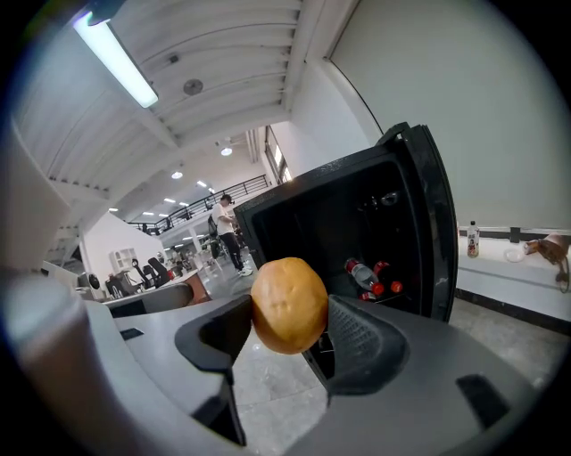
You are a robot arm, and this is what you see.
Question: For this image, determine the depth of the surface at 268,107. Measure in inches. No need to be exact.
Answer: 75 in

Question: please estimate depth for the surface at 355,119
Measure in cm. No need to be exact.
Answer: 98 cm

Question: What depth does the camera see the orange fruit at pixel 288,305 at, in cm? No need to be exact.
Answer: 9 cm

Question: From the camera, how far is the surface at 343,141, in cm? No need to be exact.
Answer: 127 cm

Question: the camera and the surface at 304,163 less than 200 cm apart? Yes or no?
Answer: No

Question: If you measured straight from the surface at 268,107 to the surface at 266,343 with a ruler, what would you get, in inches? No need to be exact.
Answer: 116 in

